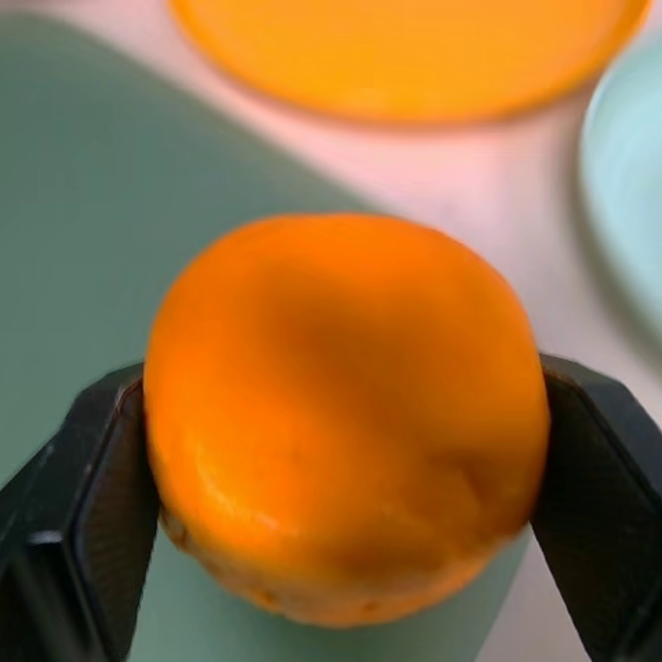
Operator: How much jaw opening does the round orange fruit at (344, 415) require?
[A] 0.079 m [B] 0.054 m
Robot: B
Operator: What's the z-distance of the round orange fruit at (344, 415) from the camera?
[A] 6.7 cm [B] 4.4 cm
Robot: A
